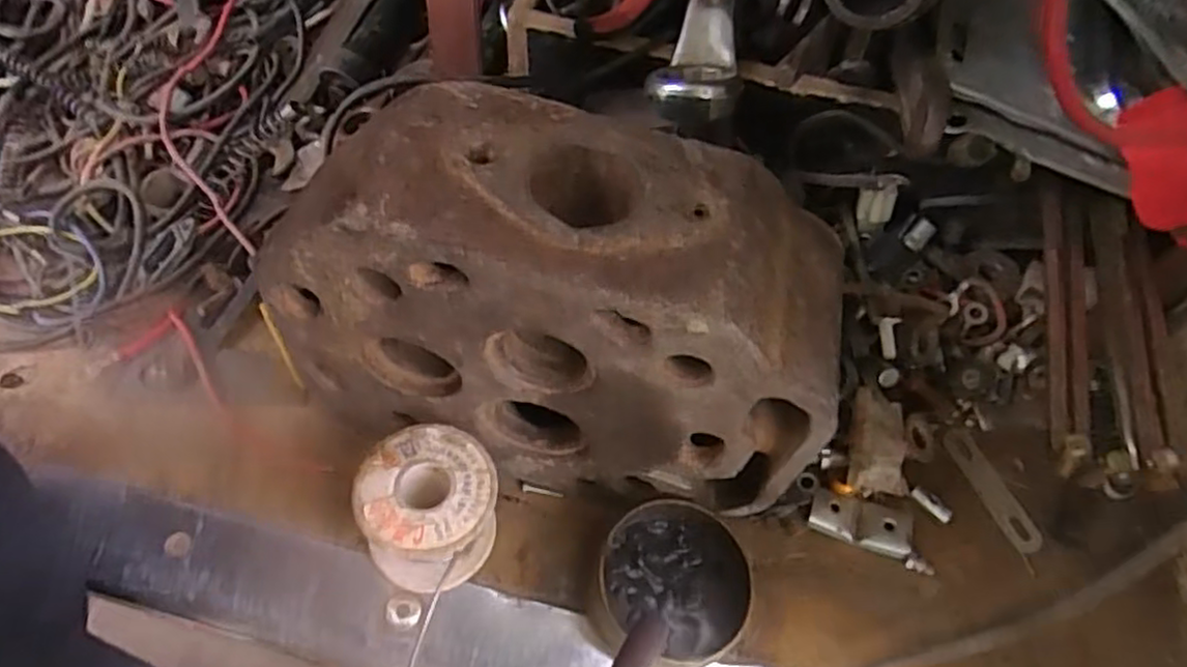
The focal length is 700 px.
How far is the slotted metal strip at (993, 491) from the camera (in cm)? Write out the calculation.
Endpoints: (948, 429), (1036, 552)
Physical size ≈ 7.5 cm
Size in pixels = √((1036 - 948)² + (552 - 429)²) = 151 px
Distance = focal length × physical size / size in pixels = 700 × 7.5 / 151 = 34.8 cm
